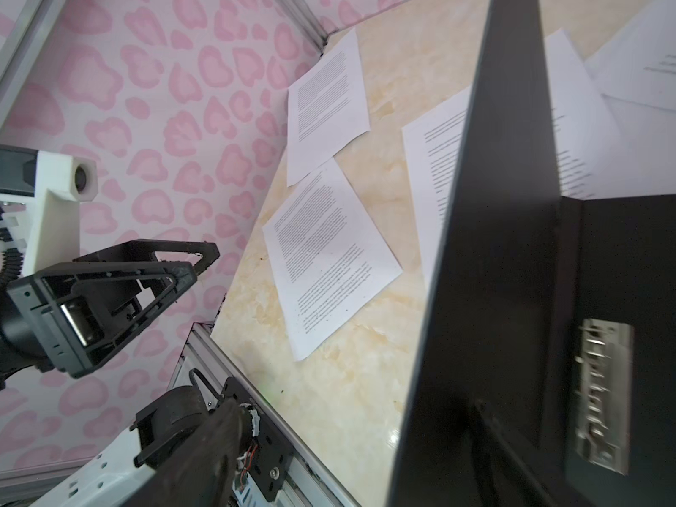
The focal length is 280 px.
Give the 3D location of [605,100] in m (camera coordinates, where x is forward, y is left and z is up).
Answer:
(0.266, -0.263, 0.141)

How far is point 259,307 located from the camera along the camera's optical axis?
53.7 cm

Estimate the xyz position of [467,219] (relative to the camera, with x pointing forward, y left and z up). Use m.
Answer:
(0.090, -0.042, 0.010)

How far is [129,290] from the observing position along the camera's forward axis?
23.1cm

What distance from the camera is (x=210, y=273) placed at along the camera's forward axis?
0.690 m

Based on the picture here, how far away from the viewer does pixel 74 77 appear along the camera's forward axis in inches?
19.11

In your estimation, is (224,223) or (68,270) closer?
(68,270)

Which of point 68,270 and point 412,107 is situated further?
point 412,107

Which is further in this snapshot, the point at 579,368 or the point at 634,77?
the point at 634,77

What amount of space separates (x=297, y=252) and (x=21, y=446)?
58.9 centimetres

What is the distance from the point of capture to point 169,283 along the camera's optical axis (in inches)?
8.99

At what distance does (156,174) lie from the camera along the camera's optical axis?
0.585 m

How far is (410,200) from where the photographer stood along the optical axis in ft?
1.257

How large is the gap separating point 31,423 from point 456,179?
2.625 ft

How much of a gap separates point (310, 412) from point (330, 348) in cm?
8.3

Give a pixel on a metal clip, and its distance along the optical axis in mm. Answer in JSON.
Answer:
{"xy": [603, 395], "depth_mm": 207}

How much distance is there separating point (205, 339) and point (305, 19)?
28.83 inches

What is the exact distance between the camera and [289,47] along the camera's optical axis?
70.6cm
